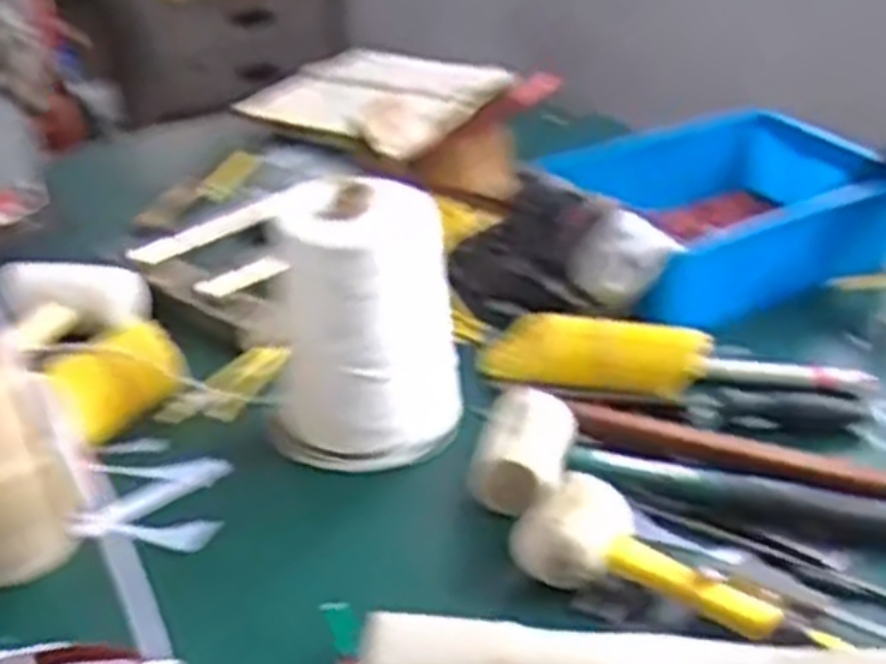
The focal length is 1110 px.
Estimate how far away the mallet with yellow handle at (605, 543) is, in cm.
61.2
